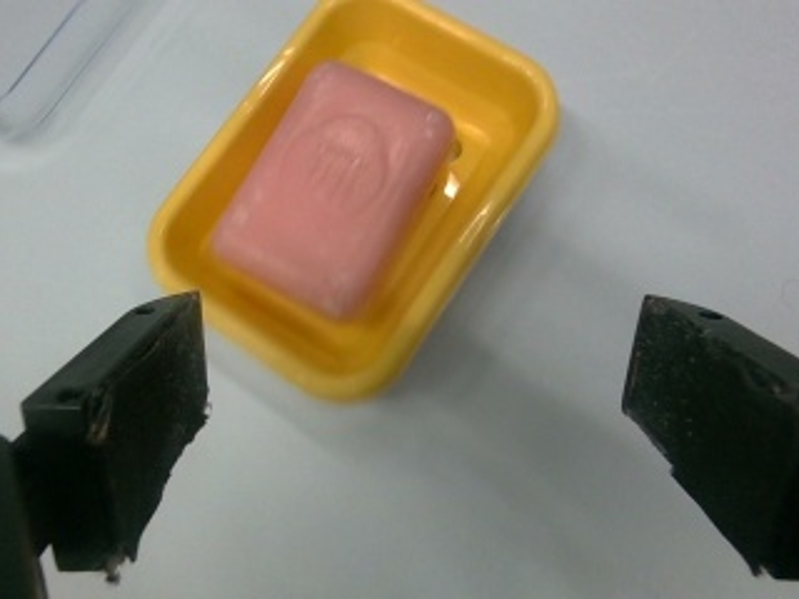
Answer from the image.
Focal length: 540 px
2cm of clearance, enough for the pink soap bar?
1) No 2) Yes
1
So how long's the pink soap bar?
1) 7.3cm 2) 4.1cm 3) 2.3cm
1
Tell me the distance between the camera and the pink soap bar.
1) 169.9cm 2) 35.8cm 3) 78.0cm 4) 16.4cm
4
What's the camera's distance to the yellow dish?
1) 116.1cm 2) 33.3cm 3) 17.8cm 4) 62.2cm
3
